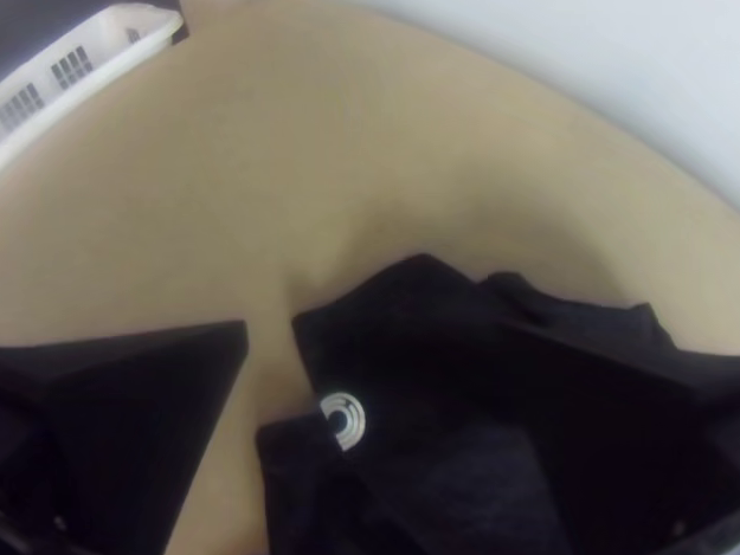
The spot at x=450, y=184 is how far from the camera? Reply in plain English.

The distance from the camera to the spot at x=450, y=184 is 26.5 centimetres.

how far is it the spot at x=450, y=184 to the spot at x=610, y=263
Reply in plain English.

Measured point to point, the spot at x=450, y=184 and the spot at x=610, y=263 are 12.0 centimetres apart.

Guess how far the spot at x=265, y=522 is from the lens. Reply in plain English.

By my estimate, the spot at x=265, y=522 is 16.8 centimetres from the camera.

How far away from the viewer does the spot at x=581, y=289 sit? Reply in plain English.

From the viewpoint of this photo, the spot at x=581, y=289 is 22.2 centimetres away.

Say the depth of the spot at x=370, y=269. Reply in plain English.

The distance from the camera to the spot at x=370, y=269 comes out to 23.6 centimetres.

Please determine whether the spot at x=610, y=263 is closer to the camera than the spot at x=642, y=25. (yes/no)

yes

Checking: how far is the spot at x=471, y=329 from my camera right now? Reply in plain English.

The z-distance from the camera to the spot at x=471, y=329 is 19.0 centimetres.

